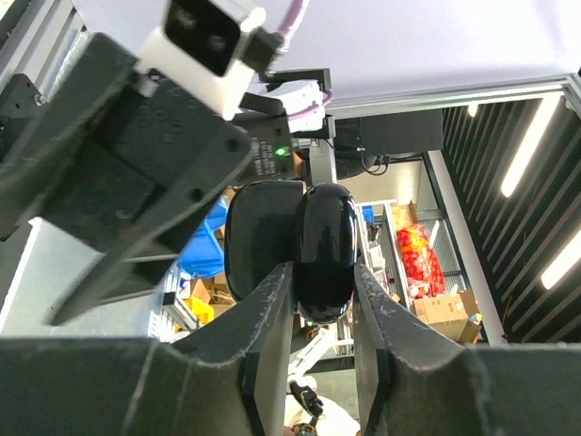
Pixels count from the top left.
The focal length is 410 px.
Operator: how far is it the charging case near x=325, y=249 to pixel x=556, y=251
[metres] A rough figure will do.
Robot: 3.81 m
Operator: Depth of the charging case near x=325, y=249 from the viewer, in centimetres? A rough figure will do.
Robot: 14 cm
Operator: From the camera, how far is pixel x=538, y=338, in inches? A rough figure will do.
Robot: 137 in
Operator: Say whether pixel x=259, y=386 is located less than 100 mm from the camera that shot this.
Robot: Yes
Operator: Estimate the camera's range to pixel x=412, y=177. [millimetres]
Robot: 4847 mm
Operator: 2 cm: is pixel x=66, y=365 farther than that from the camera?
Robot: Yes
